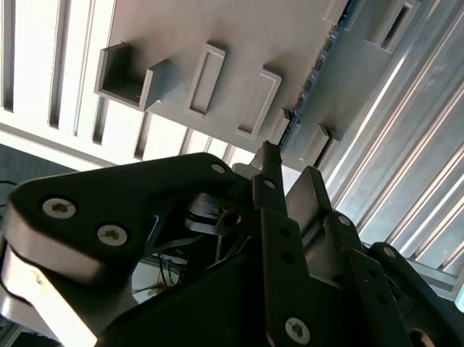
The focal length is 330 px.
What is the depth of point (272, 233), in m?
0.092
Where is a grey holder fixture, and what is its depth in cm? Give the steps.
Pixel: (118, 84)
Opposite edges: (98, 64), (167, 89)
Apparent size = √((167 - 98)² + (89 - 64)²) = 73 px
Actual size ≈ 5.8 cm
Distance from the camera = focal length · actual size / apparent size = 330 · 5.8 / 73 = 26.2 cm
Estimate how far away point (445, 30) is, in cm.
25.3
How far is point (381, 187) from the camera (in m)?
0.327
